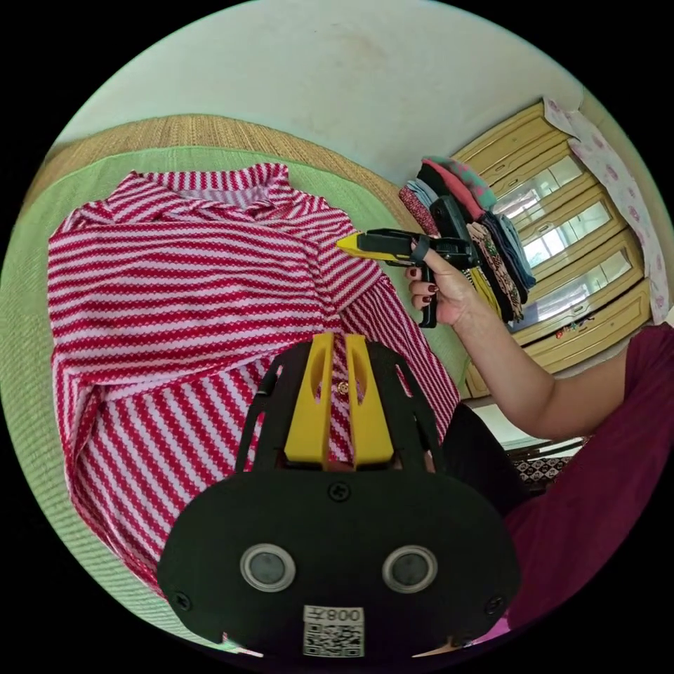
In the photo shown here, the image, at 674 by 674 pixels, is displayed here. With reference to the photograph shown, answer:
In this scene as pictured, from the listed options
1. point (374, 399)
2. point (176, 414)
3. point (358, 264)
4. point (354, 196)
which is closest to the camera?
point (374, 399)

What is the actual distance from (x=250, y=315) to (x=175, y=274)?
108mm

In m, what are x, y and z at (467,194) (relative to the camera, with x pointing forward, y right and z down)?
(0.831, 0.764, -0.907)

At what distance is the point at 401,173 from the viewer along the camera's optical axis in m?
1.143

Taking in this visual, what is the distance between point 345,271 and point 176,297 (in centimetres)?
28.4

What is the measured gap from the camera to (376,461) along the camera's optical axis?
6.2 centimetres

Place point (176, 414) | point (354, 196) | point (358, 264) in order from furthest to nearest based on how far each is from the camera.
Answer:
point (354, 196) → point (358, 264) → point (176, 414)

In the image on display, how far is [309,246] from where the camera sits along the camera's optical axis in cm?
31.8

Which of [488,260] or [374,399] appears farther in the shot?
[488,260]

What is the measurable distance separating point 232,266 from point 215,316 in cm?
7.6

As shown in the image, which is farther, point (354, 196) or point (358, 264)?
point (354, 196)

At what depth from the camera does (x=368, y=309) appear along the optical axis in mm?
373

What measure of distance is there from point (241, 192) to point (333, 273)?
9.80 inches

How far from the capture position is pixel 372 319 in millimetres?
368

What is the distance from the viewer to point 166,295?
0.162m

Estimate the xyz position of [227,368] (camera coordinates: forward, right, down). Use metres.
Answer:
(0.186, -0.119, 0.026)

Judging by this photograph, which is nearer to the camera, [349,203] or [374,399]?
[374,399]

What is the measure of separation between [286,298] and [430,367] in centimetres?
35.5

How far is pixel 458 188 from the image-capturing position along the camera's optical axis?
0.839 m

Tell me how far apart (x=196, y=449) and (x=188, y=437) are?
1.4 cm

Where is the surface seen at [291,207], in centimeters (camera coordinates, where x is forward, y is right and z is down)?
(35.7, -10.6, -29.5)

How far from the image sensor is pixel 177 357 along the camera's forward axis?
15.8 centimetres

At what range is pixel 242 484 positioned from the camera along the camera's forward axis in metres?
0.046
